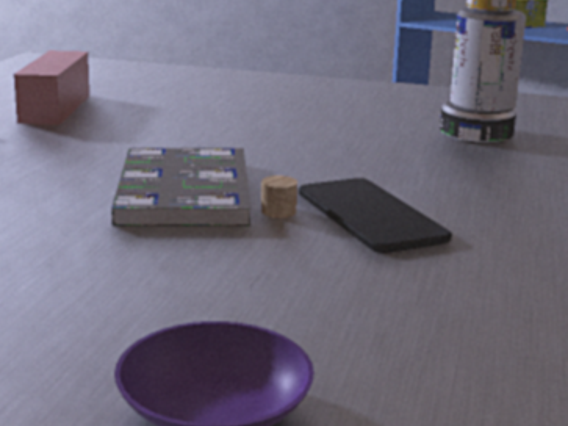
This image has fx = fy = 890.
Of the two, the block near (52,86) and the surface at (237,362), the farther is the block near (52,86).
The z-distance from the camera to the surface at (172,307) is 62 cm.
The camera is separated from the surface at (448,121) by 103 cm.
